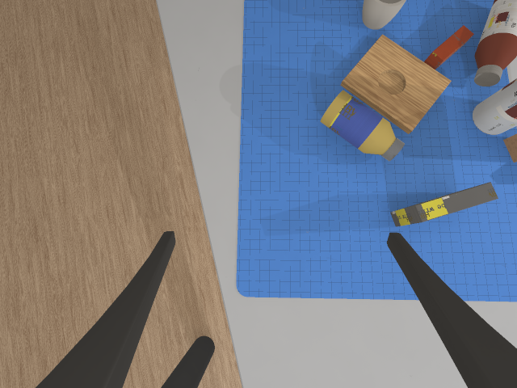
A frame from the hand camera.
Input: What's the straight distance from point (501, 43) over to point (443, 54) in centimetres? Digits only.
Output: 6.9
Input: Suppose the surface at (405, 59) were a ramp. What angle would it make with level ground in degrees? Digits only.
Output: 0
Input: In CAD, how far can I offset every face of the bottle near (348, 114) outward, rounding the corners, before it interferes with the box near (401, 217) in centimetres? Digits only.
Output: 6.6
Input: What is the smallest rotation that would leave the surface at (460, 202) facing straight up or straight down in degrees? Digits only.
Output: 0
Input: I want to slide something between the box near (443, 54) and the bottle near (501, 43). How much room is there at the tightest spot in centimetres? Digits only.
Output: 1.3
